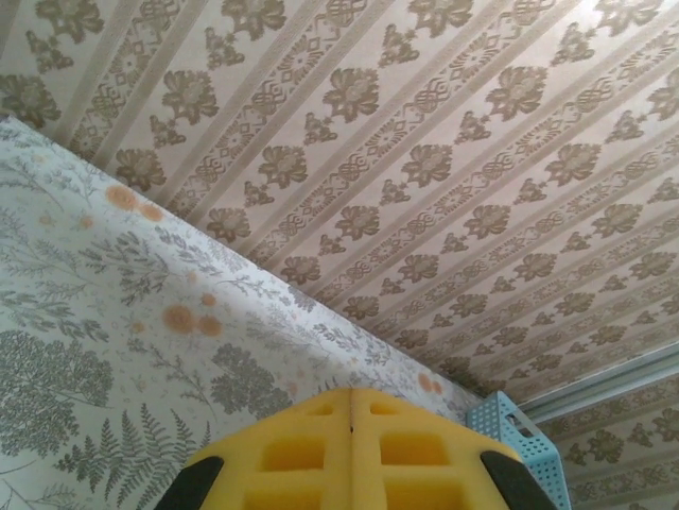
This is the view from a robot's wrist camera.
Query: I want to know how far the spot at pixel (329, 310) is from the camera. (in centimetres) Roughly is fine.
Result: 72 centimetres.
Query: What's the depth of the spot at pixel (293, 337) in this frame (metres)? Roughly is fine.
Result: 0.62 metres.
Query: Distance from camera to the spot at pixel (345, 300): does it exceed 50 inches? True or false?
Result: False.
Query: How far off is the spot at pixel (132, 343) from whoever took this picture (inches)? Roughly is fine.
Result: 17 inches.
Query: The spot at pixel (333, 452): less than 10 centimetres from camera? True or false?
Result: True.
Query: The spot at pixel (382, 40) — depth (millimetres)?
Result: 451 millimetres.
